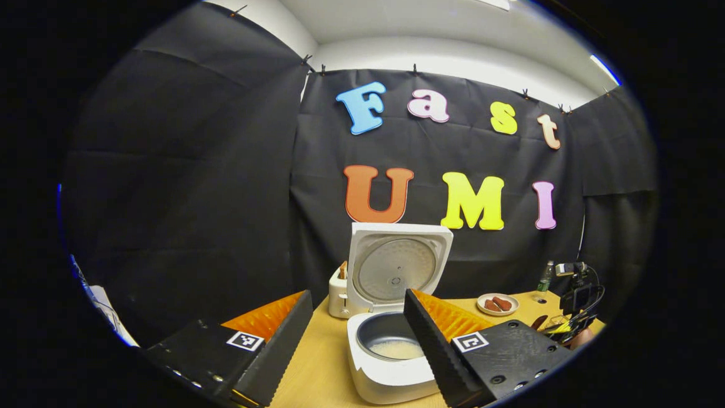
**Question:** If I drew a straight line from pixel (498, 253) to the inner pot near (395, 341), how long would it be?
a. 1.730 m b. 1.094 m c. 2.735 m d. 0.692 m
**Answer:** d.

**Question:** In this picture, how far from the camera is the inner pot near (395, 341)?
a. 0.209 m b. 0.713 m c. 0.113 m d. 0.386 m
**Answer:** d.

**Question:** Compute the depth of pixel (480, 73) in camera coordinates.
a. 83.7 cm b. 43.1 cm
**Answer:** a.

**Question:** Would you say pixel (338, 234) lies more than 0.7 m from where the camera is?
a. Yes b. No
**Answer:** a.

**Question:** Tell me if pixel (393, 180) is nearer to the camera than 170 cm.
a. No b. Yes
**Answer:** b.

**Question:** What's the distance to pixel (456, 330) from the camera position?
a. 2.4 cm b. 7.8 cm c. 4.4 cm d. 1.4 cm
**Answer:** b.

